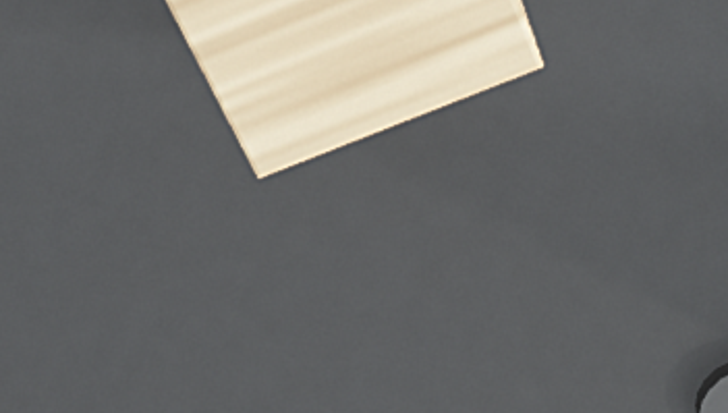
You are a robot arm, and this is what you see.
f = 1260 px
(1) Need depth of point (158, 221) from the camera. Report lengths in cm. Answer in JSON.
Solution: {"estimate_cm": 21.9}
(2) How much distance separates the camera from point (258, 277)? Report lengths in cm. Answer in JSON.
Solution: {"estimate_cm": 22.5}
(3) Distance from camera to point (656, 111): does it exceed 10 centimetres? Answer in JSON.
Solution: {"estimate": true}
